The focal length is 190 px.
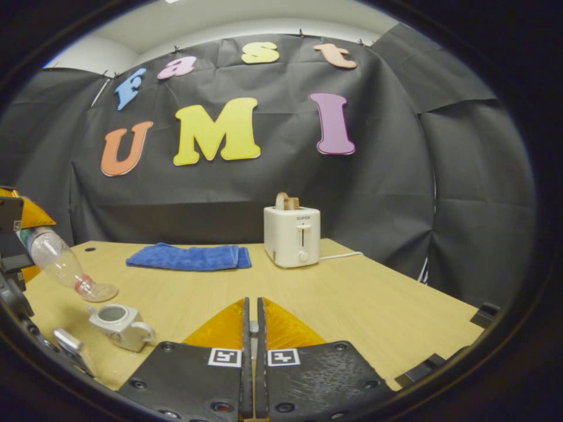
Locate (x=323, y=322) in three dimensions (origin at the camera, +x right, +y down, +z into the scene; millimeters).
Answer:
(72, 186, 244)

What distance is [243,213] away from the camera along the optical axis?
725 millimetres

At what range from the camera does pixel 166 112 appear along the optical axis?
0.695m

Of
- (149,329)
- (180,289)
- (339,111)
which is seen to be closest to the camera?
(149,329)

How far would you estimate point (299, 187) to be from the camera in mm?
719

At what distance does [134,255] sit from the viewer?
17.95 inches

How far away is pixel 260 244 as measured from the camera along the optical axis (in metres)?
0.746

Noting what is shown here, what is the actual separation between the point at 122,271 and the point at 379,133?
41.75 inches

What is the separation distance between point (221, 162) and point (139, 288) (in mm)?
580

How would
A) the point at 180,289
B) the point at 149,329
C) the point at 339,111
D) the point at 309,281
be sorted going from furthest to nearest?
1. the point at 339,111
2. the point at 309,281
3. the point at 180,289
4. the point at 149,329

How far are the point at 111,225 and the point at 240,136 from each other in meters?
0.789

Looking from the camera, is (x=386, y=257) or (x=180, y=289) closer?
(x=180, y=289)

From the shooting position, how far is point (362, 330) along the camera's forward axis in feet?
0.690

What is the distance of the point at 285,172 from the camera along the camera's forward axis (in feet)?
2.321

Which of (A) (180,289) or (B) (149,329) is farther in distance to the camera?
(A) (180,289)

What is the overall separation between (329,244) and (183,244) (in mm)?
604

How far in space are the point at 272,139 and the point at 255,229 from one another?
1.324 feet

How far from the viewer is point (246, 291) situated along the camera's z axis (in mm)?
355

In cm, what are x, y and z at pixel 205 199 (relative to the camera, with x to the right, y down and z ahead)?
(-28.9, -5.5, 70.4)

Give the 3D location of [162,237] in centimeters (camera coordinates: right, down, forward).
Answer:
(-51.6, 12.0, 72.0)

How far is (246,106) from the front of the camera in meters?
0.690

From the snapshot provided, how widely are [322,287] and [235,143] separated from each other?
637mm

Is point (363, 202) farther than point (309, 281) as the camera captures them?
Yes
